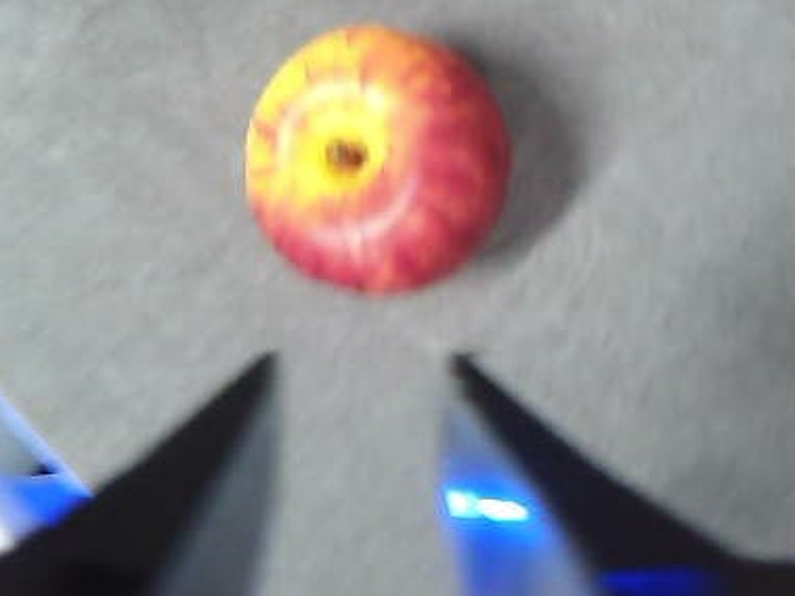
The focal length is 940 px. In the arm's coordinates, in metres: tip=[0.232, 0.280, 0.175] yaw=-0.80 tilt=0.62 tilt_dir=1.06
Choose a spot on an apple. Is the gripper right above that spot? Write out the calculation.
Apple: pixel (376, 160)
Where the gripper would land: (463, 390)
Offset right in the picture ≈ -0.017 m
Offset up in the picture ≈ 0.058 m
Picture right, in the arm's axes = (cos(yaw), sin(yaw)) = (cos(-0.80), sin(-0.80)) = (0.697, -0.717)
Picture up, in the arm's axes = (-sin(yaw), cos(yaw)) = (0.717, 0.697)
Move = offset right × picture right + offset up × picture up = -0.017 × (0.697, -0.717) + 0.058 × (0.717, 0.697) = (0.030, 0.053) m
New position = tip + move = (0.232, 0.280) + (0.030, 0.053) = (0.262, 0.333) m
Distance to move = √(0.030² + 0.053²) = 0.061 m
Lined up (within 0.02 m)? 0.061 ≥ 0.02, so no
